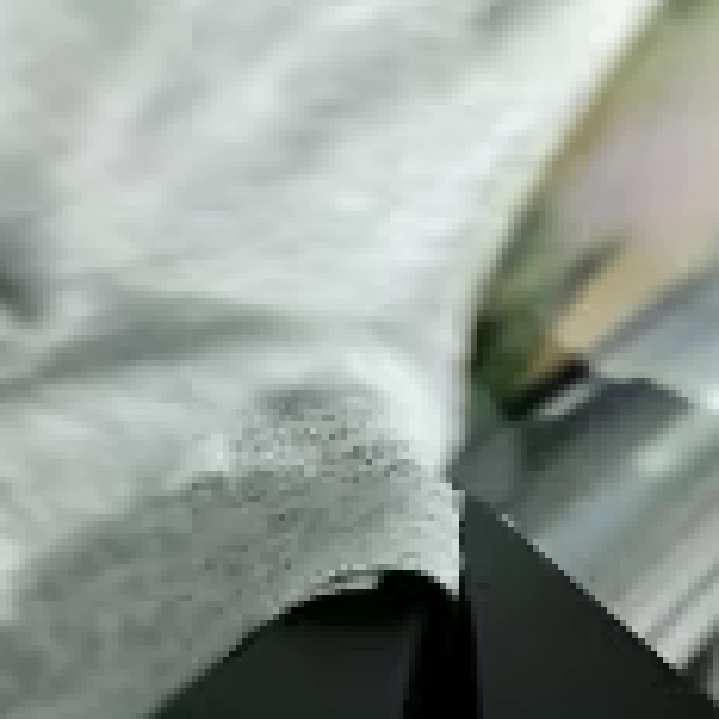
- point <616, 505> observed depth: 457 millimetres
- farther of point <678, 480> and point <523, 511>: point <678, 480>
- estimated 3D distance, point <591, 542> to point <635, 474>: 26 millimetres
